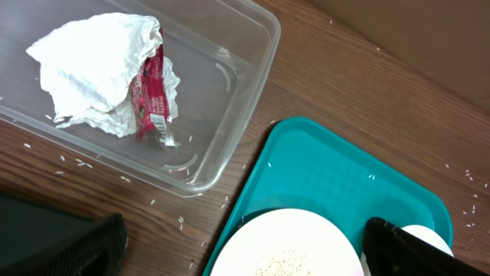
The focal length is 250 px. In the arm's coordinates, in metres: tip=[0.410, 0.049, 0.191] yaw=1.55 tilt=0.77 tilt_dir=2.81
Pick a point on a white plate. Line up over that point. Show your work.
White plate: at (289, 236)
Going straight down, the gripper lands at: (193, 213)
Gap right in the image ≈ 0.111 m
Gap up in the image ≈ -0.026 m
Image right, in the arm's axes = (cos(yaw), sin(yaw)) = (cos(1.55), sin(1.55)) = (0.021, 1.000)
Image up, in the arm's axes = (-sin(yaw), cos(yaw)) = (-1.000, 0.021)
Move = gap right * image right + gap up * image up = 0.111 * (0.021, 1.000) + (-0.026) * (-1.000, 0.021) = (0.028, 0.110) m
New position = tip + move = (0.410, 0.049) + (0.028, 0.110) = (0.438, 0.159) m
Distance to move = sqrt(0.028^2 + 0.110^2) = 0.114 m
Lined up to begin with (within 0.02 m)? 0.114 >= 0.02, so no
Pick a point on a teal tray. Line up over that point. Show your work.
Teal tray: at (315, 179)
Going straight down, the gripper lands at: (193, 213)
Gap right in the image ≈ 0.155 m
Gap up in the image ≈ 0.042 m
Image right, in the arm's axes = (cos(yaw), sin(yaw)) = (cos(1.55), sin(1.55)) = (0.021, 1.000)
Image up, in the arm's axes = (-sin(yaw), cos(yaw)) = (-1.000, 0.021)
Move = gap right * image right + gap up * image up = 0.155 * (0.021, 1.000) + 0.042 * (-1.000, 0.021) = (-0.039, 0.156) m
New position = tip + move = (0.410, 0.049) + (-0.039, 0.156) = (0.371, 0.205) m
Distance to move = sqrt((-0.039)^2 + 0.156^2) = 0.161 m
Lined up to begin with (within 0.02 m)? 0.161 >= 0.02, so no
